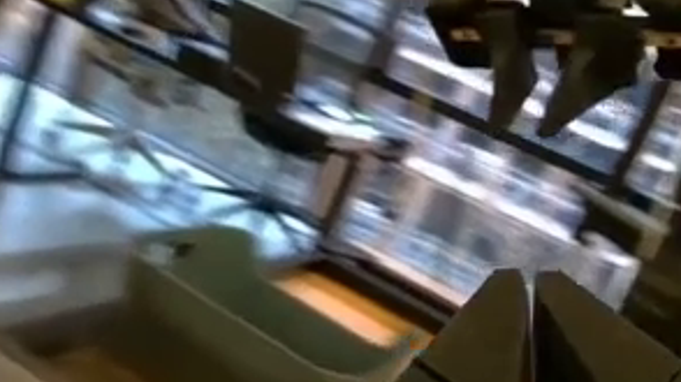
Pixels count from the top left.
d(the surface at (239, 33), the surface at (559, 376)): 7.9 feet
point-to-point distance the surface at (142, 135)–the surface at (31, 61): 2.7 feet
Distance (the surface at (580, 93), the surface at (216, 86)): 6.2 feet
